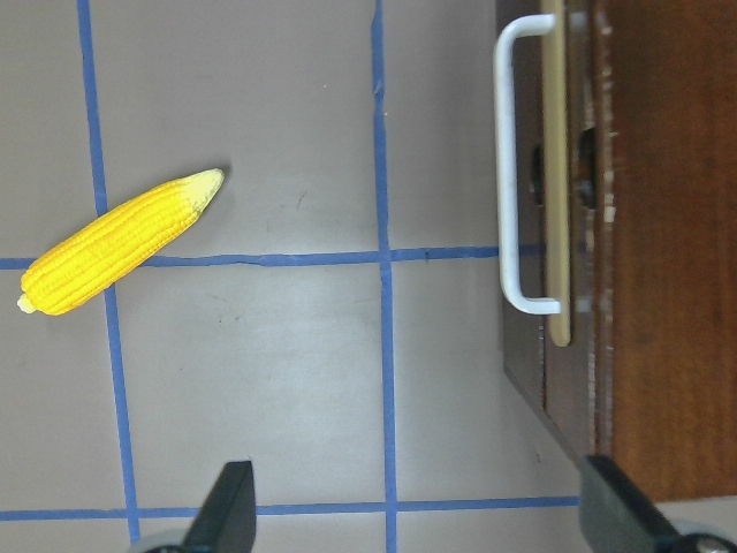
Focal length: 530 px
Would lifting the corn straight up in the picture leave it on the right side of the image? no
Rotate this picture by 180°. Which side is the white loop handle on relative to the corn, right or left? left
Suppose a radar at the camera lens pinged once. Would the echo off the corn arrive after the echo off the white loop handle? yes
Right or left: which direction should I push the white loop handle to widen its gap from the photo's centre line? right
